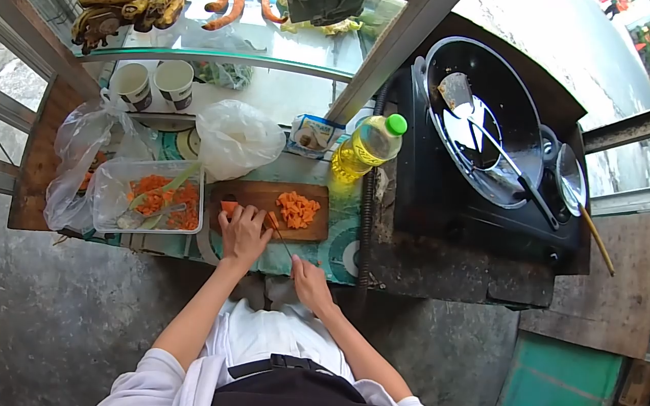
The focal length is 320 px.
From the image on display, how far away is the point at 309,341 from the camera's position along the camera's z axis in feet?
1.391

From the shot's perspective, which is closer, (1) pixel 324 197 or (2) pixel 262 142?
(2) pixel 262 142

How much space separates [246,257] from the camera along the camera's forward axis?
1.664 ft

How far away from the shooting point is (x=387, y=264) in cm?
66.9

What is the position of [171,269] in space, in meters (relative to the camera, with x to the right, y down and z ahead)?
(-0.675, 0.290, 1.256)

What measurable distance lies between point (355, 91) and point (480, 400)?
2.192m

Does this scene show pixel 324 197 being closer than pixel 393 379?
No

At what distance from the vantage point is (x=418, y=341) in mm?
1535

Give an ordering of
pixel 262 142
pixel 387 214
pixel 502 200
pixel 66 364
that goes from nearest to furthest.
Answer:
pixel 262 142, pixel 502 200, pixel 387 214, pixel 66 364

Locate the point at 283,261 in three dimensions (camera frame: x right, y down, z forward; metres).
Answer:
(-0.082, 0.117, 0.620)

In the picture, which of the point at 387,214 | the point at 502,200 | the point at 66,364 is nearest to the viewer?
the point at 502,200

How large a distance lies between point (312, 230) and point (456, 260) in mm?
380

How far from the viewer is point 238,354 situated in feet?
1.230

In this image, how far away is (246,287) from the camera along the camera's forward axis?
3.987 feet

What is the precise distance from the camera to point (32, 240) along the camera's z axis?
1058 mm

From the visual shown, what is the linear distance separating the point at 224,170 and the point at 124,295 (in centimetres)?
107.6

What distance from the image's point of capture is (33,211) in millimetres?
389

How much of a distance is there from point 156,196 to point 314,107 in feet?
1.209

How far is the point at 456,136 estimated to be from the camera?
2.257 meters

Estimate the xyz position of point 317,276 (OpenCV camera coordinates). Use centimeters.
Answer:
(-1.2, 13.0, 54.6)

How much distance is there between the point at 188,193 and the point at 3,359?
5.681 feet

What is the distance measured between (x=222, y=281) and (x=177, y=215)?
0.192 metres
